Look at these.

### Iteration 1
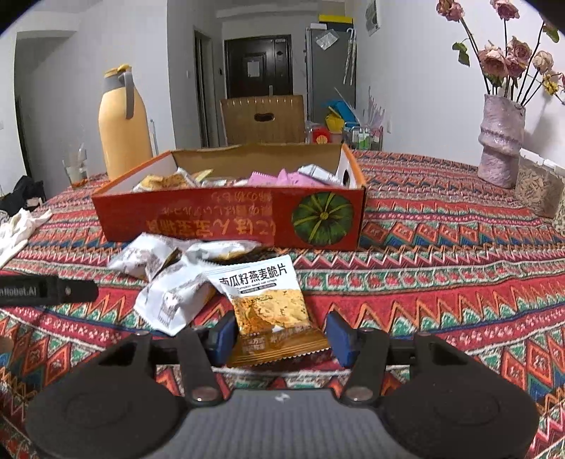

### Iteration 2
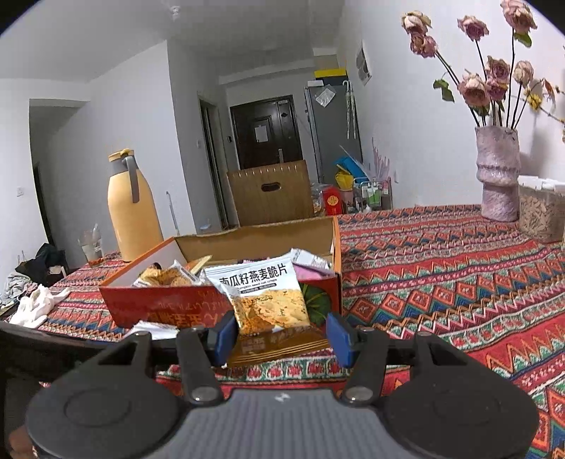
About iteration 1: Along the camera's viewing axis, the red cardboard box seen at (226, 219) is 257 millimeters out.
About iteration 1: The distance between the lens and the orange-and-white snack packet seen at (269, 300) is 153 millimeters.
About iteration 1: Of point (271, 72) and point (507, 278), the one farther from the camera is point (271, 72).
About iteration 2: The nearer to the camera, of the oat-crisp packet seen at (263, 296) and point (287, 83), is the oat-crisp packet seen at (263, 296).
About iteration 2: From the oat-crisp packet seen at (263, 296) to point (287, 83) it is 5019 millimeters.
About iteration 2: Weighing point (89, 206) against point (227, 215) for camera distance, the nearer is point (89, 206).
